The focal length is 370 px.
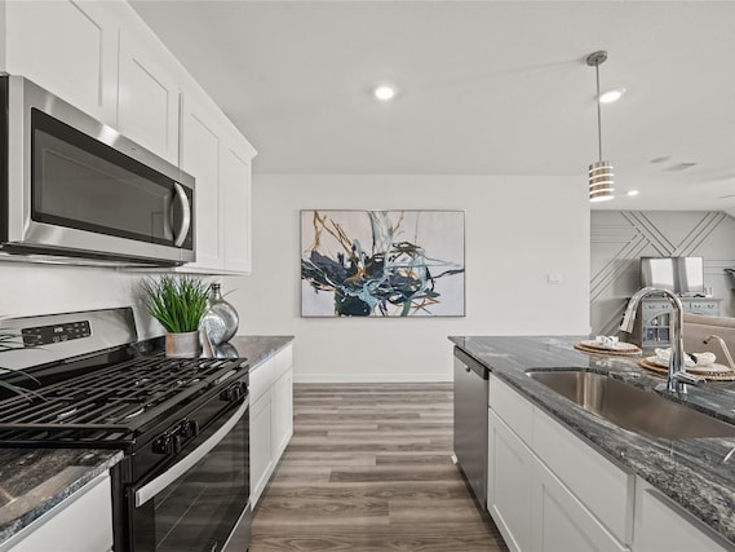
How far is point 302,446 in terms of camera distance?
275 centimetres

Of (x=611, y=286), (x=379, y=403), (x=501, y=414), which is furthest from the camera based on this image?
(x=611, y=286)

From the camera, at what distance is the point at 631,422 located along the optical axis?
152 centimetres

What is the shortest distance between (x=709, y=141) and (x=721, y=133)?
19 centimetres

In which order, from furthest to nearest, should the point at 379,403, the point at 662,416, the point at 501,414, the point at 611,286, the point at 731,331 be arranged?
the point at 611,286 > the point at 379,403 > the point at 731,331 > the point at 501,414 > the point at 662,416

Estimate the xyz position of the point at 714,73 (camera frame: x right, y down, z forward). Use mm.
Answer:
(2250, -1311, 2328)

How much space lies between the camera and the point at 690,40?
2.01 meters

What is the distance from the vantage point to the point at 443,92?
2599 mm

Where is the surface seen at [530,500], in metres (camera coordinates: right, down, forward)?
(0.62, 0.85, 1.38)

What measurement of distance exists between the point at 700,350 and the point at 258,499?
12.1ft

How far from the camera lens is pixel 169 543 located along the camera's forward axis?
1.01m

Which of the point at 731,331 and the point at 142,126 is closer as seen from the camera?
the point at 142,126

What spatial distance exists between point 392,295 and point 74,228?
3.66 meters

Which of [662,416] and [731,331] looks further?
[731,331]

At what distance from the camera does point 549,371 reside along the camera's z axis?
1.71 metres

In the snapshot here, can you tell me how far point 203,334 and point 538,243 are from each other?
413 centimetres

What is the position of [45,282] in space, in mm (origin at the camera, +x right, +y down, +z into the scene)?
(-1199, 25, 1386)

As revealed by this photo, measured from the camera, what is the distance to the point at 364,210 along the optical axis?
4.53 m

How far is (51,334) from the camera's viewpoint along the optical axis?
1338mm

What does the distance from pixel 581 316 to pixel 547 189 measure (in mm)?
1673

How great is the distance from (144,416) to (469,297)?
13.4 ft

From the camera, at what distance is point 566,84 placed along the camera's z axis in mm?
2472

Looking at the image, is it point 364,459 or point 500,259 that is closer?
point 364,459
